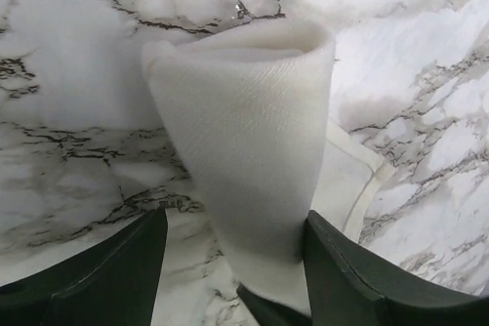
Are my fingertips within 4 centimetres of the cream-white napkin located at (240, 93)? no
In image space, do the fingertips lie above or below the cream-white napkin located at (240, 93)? below
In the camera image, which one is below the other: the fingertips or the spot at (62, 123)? the fingertips
